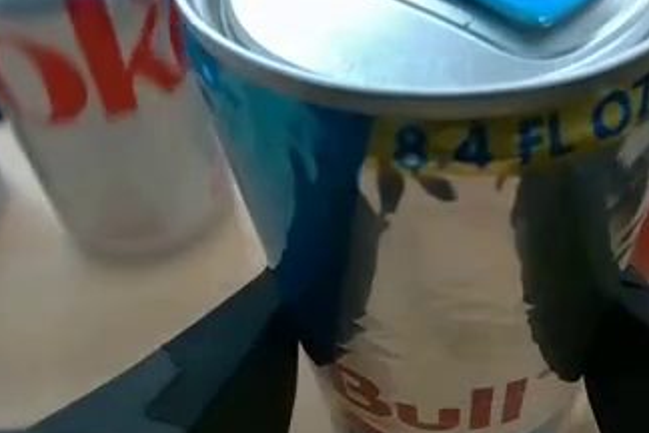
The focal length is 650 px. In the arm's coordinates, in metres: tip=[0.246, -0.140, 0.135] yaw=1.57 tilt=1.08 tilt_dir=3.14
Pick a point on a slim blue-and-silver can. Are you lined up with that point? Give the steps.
Slim blue-and-silver can: pixel (453, 133)
Spot straight below the gripper: (454, 299)
Offset right in the picture ≈ -0.005 m
Offset up in the picture ≈ -0.018 m (as if seen from straight overhead; perspective puts the point's pixel above the landing spot)
Picture right, in the arm's axes = (cos(yaw), sin(yaw)) = (cos(1.57), sin(1.57)) = (0.001, 1.000)
Picture up, in the arm's axes = (-sin(yaw), cos(yaw)) = (-1.000, 0.001)
Move = offset right * picture right + offset up * picture up = -0.005 * (0.001, 1.000) + (-0.018) * (-1.000, 0.001) = (0.018, -0.005) m
New position = tip + move = (0.246, -0.140) + (0.018, -0.005) = (0.264, -0.145) m
Length of the move = sqrt(0.018^2 + (-0.005)^2) = 0.019 m
Lined up (within 0.02 m)? 0.019 < 0.02, so yes
